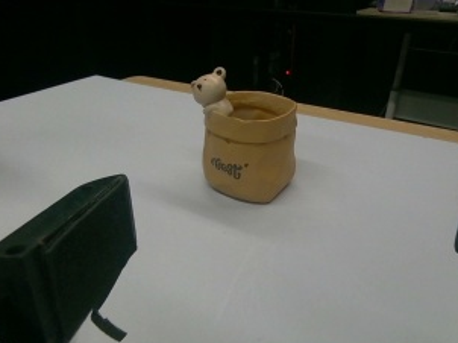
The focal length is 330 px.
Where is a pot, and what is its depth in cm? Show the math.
Pixel: (250, 147)
Opposite edges: (205, 145), (293, 148)
Apparent size = sqrt((293 - 205)**2 + (148 - 145)**2) = 88 px
Real size ~ 7.4 cm
Depth = focal length * real size / apparent size = 330 * 7.4 / 88 = 27.8 cm
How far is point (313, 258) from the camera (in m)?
0.232
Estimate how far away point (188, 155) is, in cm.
36.6
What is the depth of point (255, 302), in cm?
20.1
